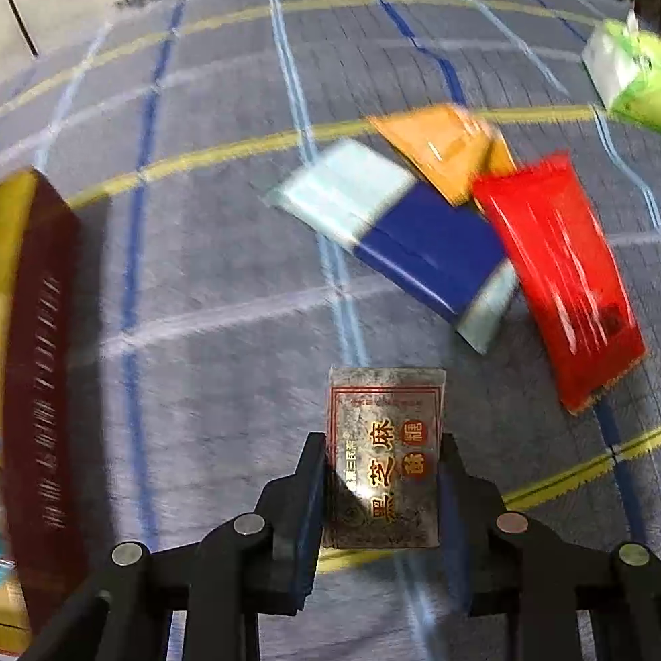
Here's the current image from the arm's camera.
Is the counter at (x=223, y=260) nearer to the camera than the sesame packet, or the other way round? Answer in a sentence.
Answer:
The sesame packet is nearer.
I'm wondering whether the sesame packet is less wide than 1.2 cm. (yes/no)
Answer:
No
